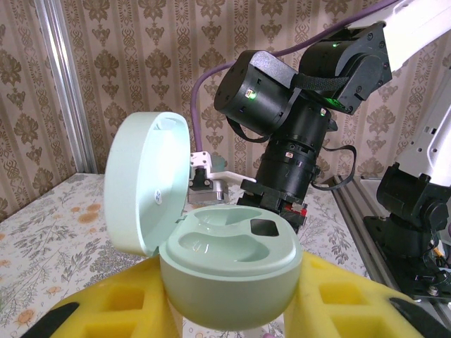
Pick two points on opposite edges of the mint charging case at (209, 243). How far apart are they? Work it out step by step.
Physical size ≈ 6.5 cm
Edge pixels: (112, 146), (279, 313)
Size in the image = √((279 - 112)² + (313 - 146)²) = 236 px
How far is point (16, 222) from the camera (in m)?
0.567
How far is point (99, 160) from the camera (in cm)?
83.8
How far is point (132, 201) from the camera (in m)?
0.075
